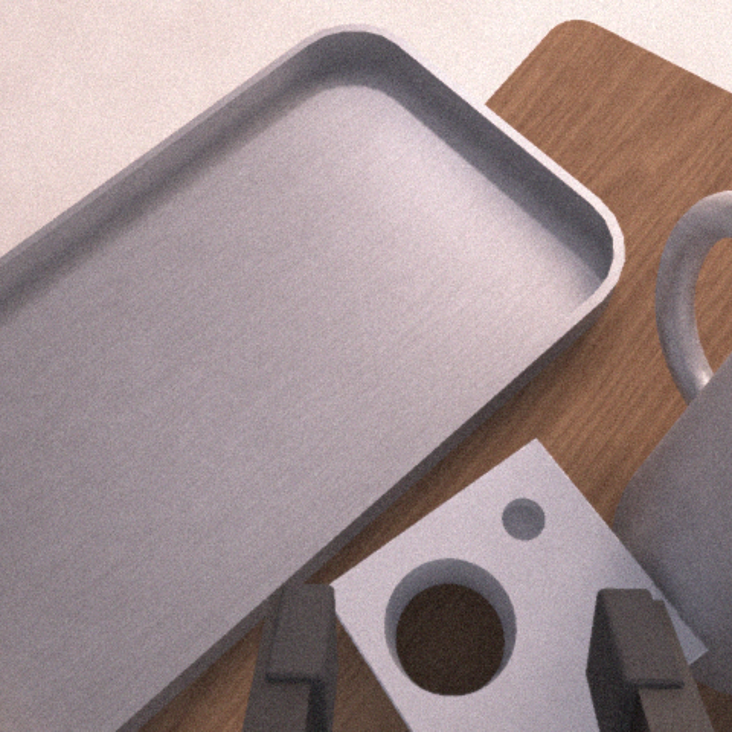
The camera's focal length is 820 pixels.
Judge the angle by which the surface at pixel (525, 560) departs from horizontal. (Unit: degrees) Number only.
0

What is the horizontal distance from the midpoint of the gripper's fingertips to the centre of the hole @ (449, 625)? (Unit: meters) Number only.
0.005

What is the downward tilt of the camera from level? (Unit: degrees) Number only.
67

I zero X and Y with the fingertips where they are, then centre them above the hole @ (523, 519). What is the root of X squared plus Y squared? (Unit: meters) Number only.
0.033

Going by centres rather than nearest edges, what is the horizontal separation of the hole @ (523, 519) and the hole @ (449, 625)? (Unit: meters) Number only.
0.030

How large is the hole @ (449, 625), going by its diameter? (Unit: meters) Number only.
0.030

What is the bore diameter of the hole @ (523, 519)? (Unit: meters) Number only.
0.010

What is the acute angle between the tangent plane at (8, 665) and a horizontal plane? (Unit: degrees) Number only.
0

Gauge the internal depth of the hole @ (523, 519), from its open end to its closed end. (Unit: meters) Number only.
0.008

